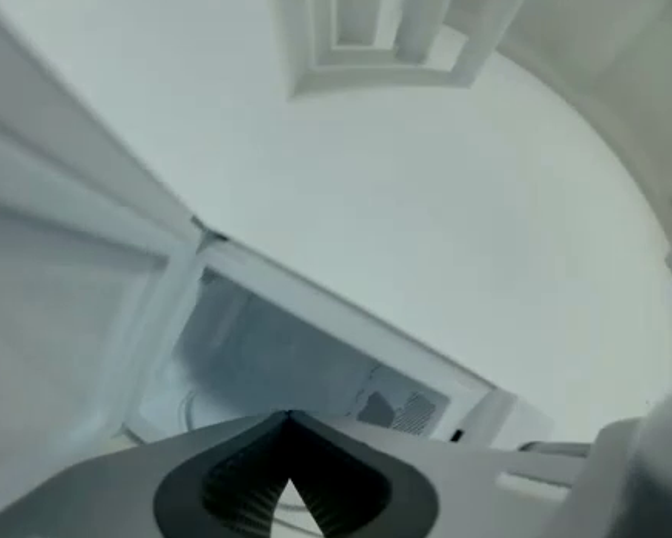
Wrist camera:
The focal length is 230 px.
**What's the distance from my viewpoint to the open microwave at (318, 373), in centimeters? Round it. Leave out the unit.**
42

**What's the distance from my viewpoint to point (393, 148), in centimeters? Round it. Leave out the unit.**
66

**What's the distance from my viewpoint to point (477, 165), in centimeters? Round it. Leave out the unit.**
68

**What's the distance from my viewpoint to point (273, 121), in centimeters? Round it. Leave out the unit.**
65

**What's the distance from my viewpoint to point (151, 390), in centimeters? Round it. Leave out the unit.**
19

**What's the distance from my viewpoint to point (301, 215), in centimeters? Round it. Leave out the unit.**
59

